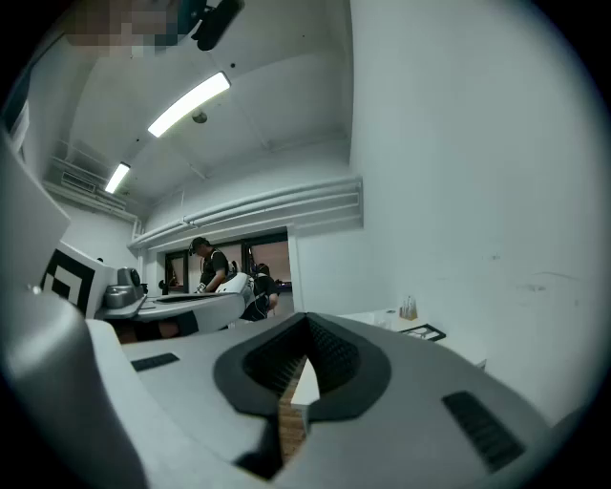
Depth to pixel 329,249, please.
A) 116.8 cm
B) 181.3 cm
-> B)
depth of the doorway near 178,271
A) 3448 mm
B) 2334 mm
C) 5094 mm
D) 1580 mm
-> B)
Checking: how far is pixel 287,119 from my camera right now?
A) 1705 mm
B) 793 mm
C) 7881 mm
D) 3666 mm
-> A)
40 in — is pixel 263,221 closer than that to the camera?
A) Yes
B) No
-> B)
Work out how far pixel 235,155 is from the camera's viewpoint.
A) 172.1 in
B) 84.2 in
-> B)
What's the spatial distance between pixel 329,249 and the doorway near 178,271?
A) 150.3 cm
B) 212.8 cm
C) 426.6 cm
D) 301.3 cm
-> D)
